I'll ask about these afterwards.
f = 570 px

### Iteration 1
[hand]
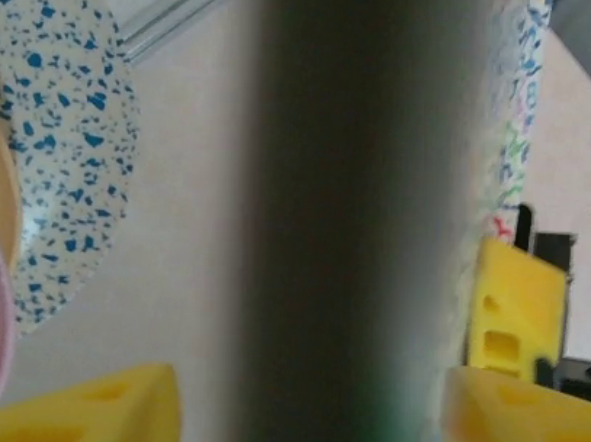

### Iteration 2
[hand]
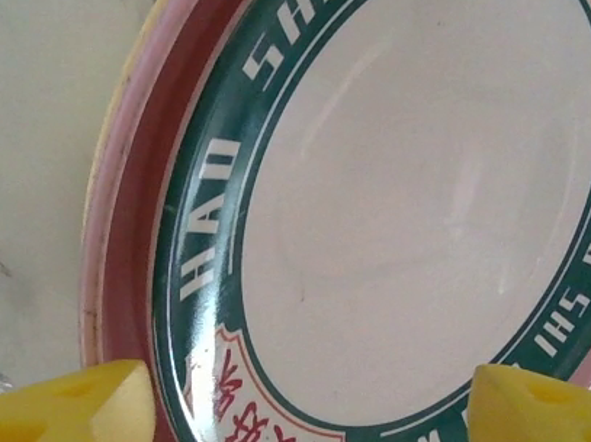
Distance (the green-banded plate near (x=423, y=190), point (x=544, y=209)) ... 5.0 centimetres.
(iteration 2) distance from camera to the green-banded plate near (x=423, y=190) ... 15.7 centimetres.
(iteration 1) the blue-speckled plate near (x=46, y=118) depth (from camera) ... 27.1 centimetres.
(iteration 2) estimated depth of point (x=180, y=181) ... 9.7 centimetres.
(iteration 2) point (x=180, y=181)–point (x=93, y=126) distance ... 3.6 centimetres.
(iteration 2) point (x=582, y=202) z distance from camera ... 18.5 centimetres.
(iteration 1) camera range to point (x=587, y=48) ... 347.5 centimetres.
